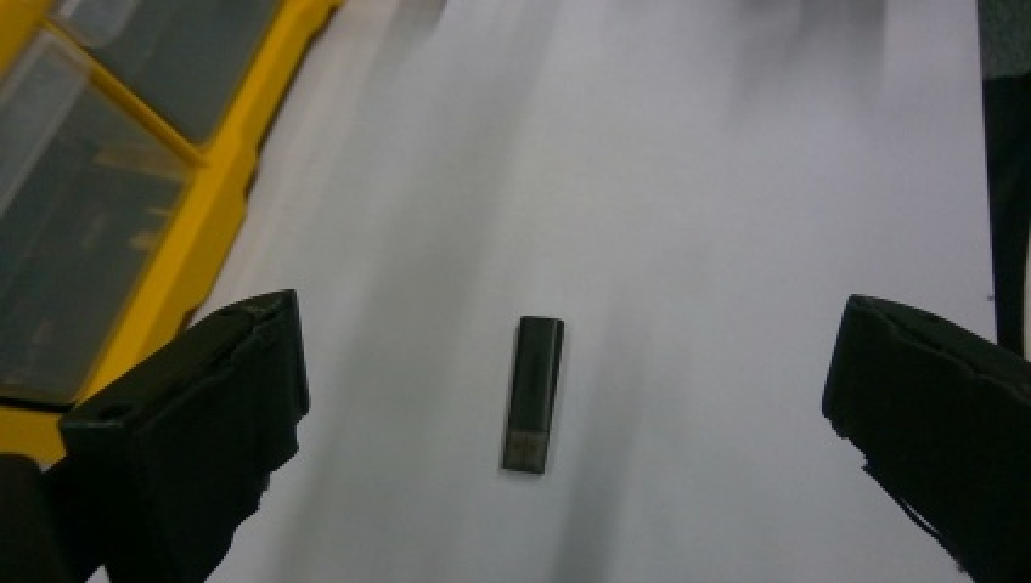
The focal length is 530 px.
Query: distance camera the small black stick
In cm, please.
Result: 20.7
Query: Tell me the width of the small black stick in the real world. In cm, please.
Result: 1.6
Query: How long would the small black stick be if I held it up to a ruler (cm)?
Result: 6.0
